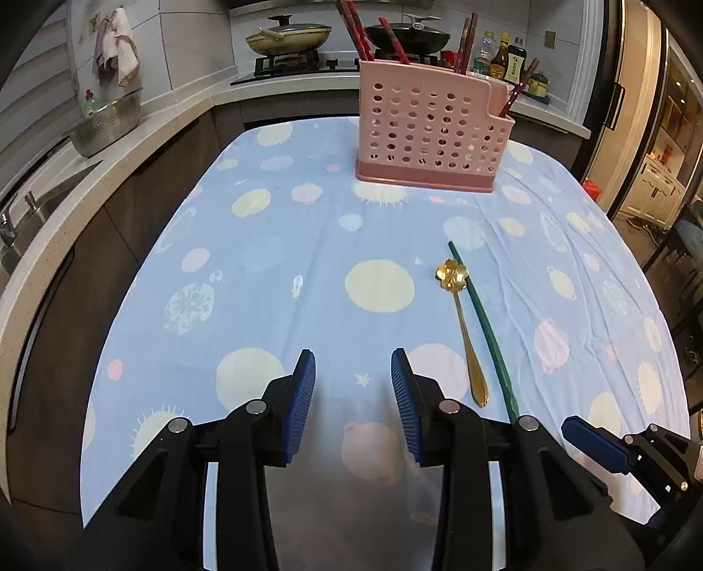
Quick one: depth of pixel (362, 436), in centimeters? 14.2 cm
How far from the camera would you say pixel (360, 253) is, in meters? 0.231 m
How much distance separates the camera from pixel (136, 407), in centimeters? 13.8 cm
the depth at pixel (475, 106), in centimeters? 22.0 cm
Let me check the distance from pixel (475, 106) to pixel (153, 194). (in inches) 23.6 in
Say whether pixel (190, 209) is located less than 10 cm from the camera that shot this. Nope
